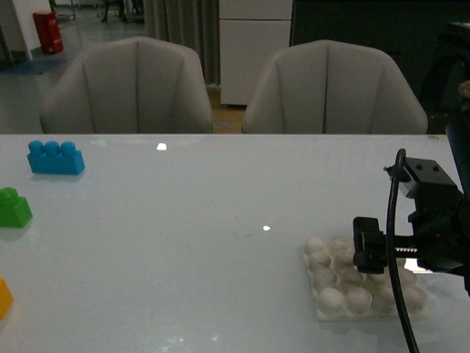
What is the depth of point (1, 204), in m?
0.525
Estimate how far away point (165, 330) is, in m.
0.398
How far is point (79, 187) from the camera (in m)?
0.667
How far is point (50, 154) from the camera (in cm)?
66.7
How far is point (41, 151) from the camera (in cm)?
66.7
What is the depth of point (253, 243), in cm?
48.6
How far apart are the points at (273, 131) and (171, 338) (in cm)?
66.5
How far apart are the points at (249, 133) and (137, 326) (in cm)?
65.3
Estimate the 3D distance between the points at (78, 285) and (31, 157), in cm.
37.0
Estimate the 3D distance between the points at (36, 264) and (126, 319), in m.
0.171
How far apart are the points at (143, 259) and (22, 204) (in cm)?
20.6
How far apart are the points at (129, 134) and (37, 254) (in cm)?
66.8
